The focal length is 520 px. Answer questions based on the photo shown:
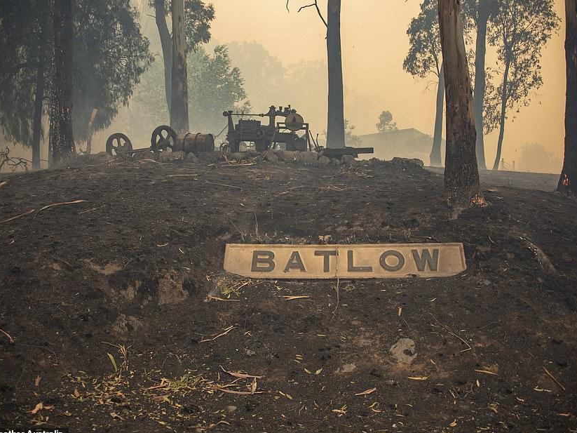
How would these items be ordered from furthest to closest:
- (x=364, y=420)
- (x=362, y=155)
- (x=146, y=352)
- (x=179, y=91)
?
(x=362, y=155) → (x=179, y=91) → (x=146, y=352) → (x=364, y=420)

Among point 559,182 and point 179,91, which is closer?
point 559,182

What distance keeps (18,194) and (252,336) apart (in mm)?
6788

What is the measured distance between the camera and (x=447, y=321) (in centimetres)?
814

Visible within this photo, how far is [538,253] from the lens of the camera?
9.63 m

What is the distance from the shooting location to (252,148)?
2260 centimetres

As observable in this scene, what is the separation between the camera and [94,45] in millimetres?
29140

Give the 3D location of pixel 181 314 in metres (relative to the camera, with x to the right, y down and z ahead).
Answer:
(-1.73, 1.57, 8.41)

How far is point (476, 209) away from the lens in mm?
10945

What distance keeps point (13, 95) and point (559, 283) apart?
27234mm

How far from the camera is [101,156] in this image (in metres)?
18.0

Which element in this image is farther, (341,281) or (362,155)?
(362,155)

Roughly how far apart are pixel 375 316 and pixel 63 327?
4.67m

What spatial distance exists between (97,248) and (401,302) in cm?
531

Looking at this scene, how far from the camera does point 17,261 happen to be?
27.4 ft

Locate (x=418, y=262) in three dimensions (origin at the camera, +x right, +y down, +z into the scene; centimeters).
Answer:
(239, 85, 963)

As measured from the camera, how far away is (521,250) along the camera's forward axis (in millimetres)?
9725

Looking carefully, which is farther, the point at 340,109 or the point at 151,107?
the point at 151,107

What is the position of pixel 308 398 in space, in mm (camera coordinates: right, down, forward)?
(257, 2309, 6626)

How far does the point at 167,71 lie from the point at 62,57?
15068 mm

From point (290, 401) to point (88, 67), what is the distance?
1086 inches

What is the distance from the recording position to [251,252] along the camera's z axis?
10038mm

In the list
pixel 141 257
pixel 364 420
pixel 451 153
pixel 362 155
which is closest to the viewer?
pixel 364 420
